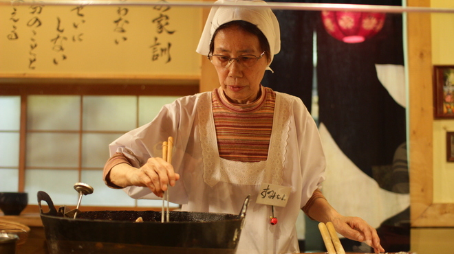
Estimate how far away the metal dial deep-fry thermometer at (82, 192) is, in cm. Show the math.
Edges: (75, 183), (75, 218)
Actual size ≈ 8.9 cm
Size in the image = 218 − 183 = 35 px
Focal length ≈ 370 px
Distance from the camera = focal length × actual size / size in the image = 370 × 8.9 / 35 = 94.1 cm
